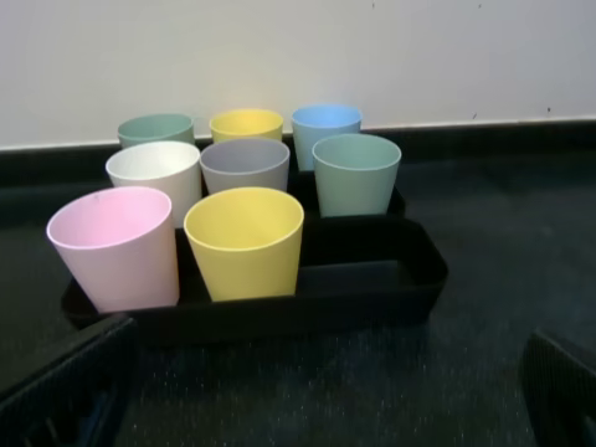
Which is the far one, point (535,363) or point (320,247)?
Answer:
That would be point (320,247).
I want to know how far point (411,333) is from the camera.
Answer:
About 0.28 meters.
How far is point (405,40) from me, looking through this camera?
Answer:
Somewhere near 0.44 meters.
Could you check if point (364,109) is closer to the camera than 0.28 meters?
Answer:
No
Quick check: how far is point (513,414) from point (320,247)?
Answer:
It comes to 0.17 meters.
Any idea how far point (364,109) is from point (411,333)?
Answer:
roughly 0.29 meters
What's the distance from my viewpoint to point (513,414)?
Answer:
0.23 meters or so.
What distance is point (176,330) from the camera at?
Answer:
Roughly 0.27 meters.
